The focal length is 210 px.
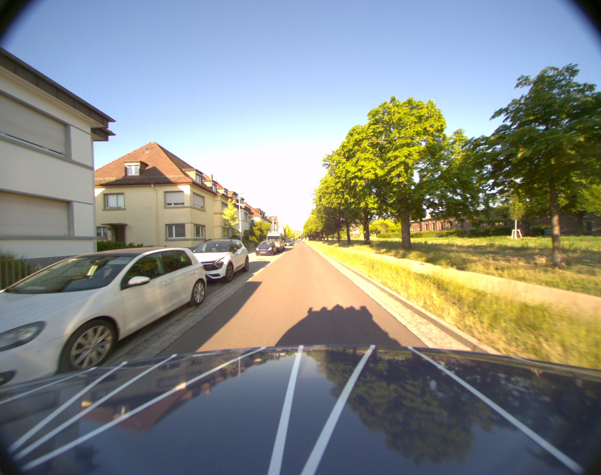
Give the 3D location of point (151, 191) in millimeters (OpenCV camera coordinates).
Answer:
(-13699, -4391, 19292)

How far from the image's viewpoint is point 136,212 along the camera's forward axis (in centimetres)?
1932

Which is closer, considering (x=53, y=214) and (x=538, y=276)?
(x=538, y=276)

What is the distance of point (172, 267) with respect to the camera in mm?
4531

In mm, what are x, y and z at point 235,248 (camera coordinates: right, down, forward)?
(-2943, 392, 9385)

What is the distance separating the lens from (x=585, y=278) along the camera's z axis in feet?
16.8

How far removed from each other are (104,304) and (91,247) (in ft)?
29.7

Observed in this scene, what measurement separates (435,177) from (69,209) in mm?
18070

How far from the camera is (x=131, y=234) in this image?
1936cm

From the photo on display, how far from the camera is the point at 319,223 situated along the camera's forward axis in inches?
2488

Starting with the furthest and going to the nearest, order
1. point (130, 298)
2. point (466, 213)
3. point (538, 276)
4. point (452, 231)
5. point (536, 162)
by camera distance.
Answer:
point (452, 231) → point (466, 213) → point (536, 162) → point (538, 276) → point (130, 298)

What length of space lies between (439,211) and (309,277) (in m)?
15.8

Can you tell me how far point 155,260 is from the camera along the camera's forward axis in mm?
4090

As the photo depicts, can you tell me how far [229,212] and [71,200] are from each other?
1943 cm

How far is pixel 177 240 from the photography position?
2006cm

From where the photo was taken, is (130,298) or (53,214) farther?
(53,214)

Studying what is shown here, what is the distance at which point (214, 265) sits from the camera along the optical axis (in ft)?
23.8

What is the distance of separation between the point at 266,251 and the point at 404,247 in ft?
39.5

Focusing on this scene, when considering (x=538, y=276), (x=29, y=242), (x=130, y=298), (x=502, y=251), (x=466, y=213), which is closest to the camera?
(x=130, y=298)

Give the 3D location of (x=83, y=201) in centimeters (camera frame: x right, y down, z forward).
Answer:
(-920, -161, 890)

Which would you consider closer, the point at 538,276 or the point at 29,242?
the point at 538,276

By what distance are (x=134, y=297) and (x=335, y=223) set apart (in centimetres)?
4446

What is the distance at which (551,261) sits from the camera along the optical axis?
6.78m
